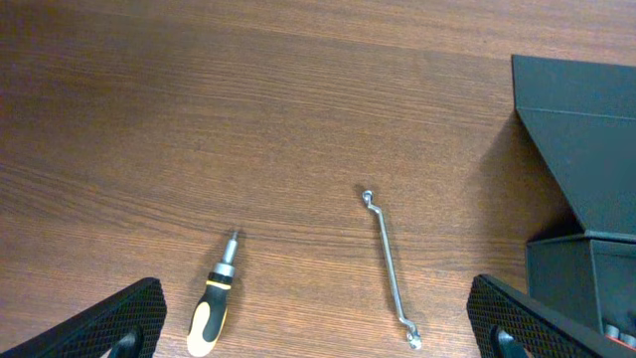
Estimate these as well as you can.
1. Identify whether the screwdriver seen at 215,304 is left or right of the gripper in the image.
left
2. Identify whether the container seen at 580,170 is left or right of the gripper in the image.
right
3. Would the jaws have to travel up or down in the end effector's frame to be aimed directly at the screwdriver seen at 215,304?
down
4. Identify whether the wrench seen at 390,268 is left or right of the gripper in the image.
right
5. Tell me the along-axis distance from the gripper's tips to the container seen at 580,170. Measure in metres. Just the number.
0.229
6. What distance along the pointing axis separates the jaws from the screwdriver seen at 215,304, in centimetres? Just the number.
15.0
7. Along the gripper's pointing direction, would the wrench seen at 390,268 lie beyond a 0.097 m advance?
Yes.
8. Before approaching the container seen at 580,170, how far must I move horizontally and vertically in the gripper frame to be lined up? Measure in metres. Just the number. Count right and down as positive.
0.269, 0.063
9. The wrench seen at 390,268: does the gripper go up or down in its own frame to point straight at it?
down
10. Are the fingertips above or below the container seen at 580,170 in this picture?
Below.
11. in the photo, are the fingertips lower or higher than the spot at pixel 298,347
Higher.
